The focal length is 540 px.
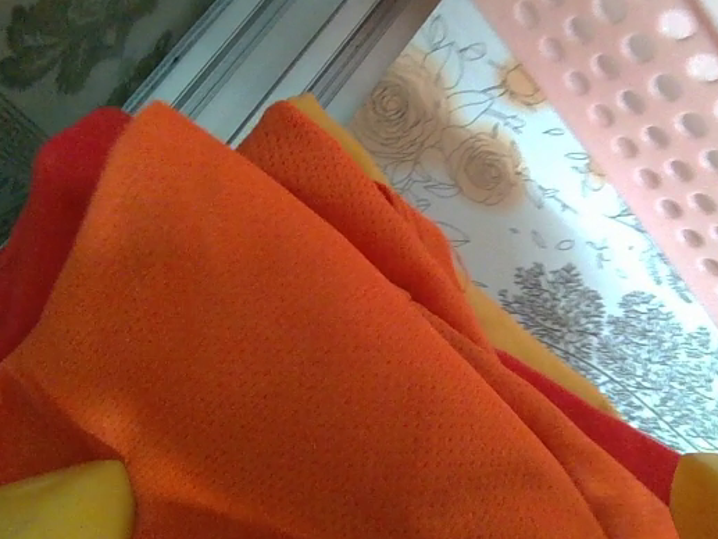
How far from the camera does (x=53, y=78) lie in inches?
6.54

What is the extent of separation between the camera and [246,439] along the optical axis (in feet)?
0.30

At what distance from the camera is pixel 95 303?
3.51 inches

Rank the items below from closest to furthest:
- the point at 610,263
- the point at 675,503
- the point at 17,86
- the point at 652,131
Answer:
the point at 675,503, the point at 17,86, the point at 652,131, the point at 610,263

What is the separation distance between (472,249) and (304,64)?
0.307 feet

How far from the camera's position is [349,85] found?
0.20m

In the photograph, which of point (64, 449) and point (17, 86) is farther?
point (17, 86)

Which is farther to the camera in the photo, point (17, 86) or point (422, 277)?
point (17, 86)

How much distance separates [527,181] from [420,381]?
0.452 ft

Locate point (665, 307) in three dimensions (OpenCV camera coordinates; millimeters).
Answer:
(131, 16, 222)

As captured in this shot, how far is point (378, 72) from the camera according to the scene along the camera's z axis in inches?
7.77

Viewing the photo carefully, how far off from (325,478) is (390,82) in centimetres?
14.9

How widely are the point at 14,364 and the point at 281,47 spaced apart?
15.9 centimetres

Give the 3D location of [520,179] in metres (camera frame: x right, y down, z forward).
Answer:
(0.063, -0.035, 0.207)

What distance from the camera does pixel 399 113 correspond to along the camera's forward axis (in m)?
0.20

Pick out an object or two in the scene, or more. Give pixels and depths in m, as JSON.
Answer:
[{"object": "orange cloth", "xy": [317, 367], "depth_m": 0.092}, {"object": "metal rail", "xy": [275, 27], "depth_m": 0.214}]

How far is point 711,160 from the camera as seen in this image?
0.17 metres

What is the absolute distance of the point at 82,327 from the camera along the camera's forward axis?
0.09m
